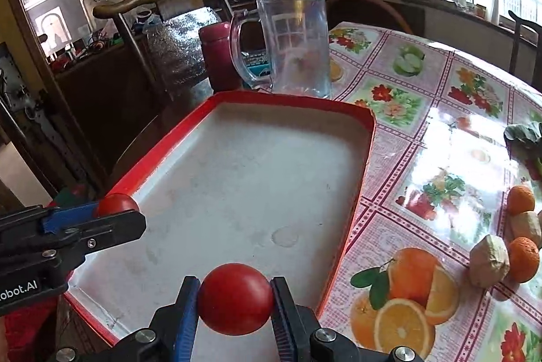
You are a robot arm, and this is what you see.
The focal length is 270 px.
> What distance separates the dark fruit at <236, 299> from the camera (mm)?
99 mm
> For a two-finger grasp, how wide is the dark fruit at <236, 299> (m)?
0.030 m
